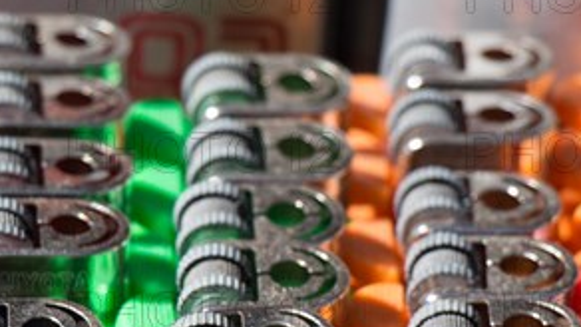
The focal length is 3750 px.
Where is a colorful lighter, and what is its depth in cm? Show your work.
Location: (468, 62)
Opposite edges: (383, 60), (552, 64)
Apparent span = sqrt((552 - 383)^2 + (64 - 60)^2) = 169 px
Actual span ≈ 1.9 cm
Distance from the camera = focal length * actual span / apparent span = 3750 * 1.9 / 169 = 42.2 cm
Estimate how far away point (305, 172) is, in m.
0.385
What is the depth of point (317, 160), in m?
0.388
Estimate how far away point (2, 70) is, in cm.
40.2
